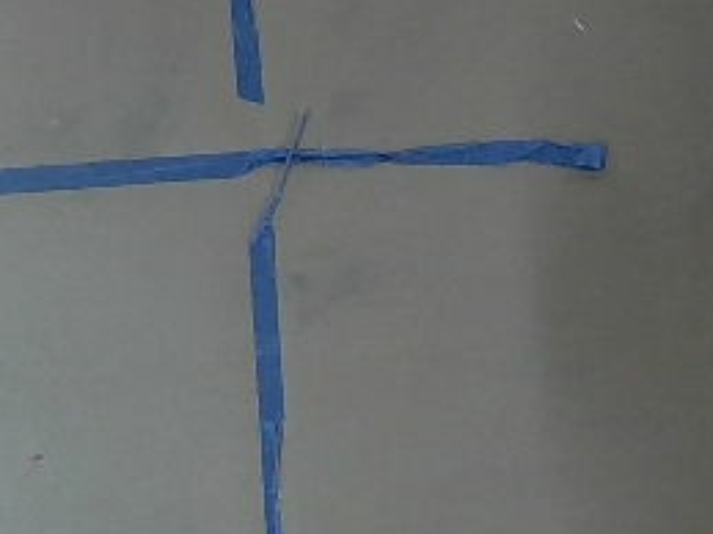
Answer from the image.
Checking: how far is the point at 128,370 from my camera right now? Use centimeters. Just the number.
49.4
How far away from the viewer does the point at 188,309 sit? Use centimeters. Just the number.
49.5
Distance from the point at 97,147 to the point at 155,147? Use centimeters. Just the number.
2.3
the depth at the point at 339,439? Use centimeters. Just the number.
50.3
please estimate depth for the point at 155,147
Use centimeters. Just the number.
49.1
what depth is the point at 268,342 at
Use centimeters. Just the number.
49.9
